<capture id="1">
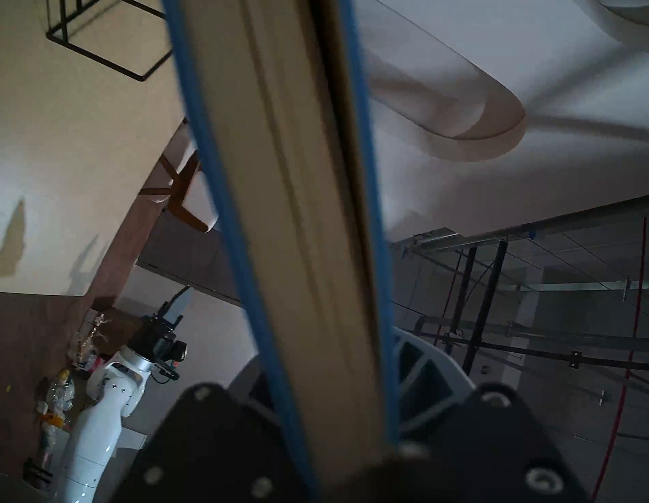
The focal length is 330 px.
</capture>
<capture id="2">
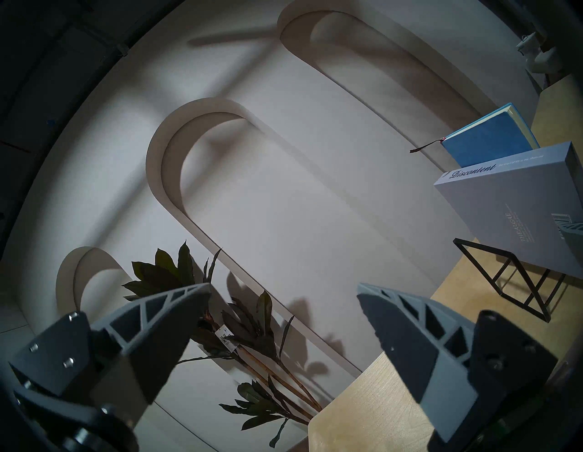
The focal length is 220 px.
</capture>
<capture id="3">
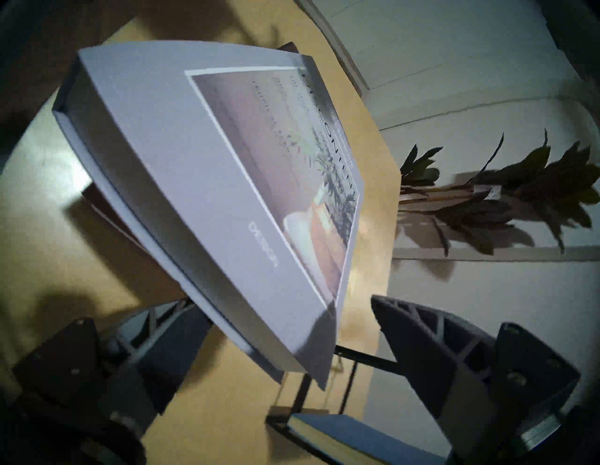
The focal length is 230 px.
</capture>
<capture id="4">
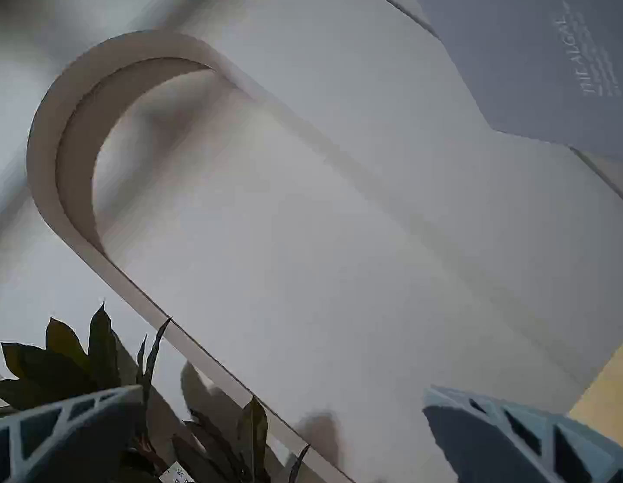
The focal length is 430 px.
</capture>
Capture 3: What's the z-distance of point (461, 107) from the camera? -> 1.60 m
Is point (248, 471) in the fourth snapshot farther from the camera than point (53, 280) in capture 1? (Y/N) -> Y
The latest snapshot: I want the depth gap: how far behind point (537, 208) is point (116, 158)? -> 0.21 m
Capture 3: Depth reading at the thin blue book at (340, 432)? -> 0.21 m
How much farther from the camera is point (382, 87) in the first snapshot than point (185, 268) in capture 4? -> 0.50 m
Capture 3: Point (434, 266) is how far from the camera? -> 1.36 m
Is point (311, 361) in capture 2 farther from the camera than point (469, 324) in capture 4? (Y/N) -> N
